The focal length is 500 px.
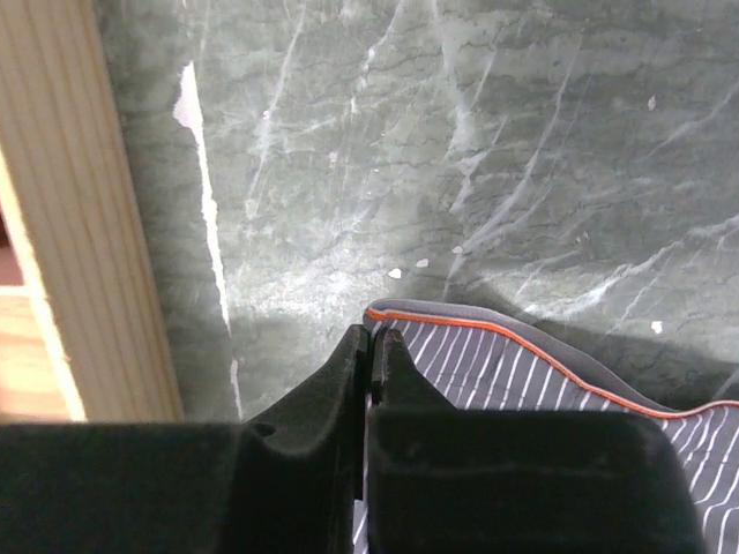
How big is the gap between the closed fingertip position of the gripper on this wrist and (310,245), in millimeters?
52

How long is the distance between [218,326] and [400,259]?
8.2 centimetres

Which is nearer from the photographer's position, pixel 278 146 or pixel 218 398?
pixel 278 146

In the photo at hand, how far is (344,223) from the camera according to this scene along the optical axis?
0.587 ft

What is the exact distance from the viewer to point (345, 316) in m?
0.193

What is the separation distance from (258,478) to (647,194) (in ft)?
0.509

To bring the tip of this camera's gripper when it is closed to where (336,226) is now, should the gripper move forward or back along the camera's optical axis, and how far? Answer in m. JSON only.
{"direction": "forward", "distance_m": 0.031}

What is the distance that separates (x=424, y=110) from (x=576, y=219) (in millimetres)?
61

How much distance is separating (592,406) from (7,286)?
0.200 meters

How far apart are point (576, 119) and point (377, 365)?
99mm

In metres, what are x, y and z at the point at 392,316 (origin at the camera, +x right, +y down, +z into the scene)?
(0.009, 0.015, 0.189)

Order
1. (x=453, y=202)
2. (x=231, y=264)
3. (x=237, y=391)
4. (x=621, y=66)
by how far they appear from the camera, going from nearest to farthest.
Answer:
(x=621, y=66)
(x=453, y=202)
(x=231, y=264)
(x=237, y=391)

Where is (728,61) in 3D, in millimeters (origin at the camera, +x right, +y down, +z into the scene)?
(102, -61, 135)

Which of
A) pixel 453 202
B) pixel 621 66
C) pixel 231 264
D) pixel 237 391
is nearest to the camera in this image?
pixel 621 66

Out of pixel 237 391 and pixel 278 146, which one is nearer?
pixel 278 146

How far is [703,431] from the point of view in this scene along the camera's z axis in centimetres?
17.5

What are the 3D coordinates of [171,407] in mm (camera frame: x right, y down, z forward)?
(-85, 56, 219)

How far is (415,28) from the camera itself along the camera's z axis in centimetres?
15.0

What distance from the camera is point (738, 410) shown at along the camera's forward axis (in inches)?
6.71

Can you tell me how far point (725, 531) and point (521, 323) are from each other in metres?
0.123

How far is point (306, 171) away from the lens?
17.4cm

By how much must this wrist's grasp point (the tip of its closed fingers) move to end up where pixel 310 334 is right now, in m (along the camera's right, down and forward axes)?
(-0.026, 0.005, 0.050)

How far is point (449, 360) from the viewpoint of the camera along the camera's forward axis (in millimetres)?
189

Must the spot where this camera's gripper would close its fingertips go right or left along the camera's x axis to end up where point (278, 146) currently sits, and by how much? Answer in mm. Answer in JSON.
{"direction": "left", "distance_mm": 34}

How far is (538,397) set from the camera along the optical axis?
0.185 meters

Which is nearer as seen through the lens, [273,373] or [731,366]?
[731,366]

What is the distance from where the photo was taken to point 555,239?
165 mm
